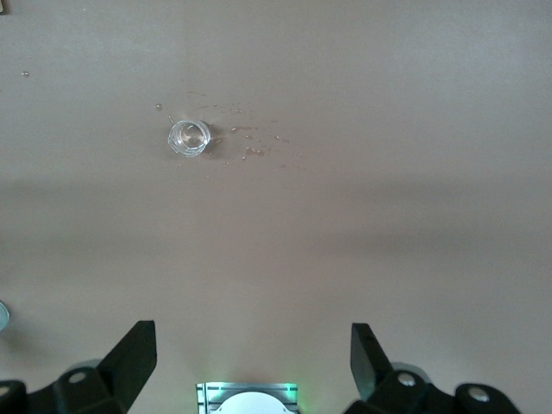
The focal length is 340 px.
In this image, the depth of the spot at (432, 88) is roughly 48.3cm.
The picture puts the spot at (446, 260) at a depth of 57.0cm.
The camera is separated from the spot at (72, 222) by 54.0cm.
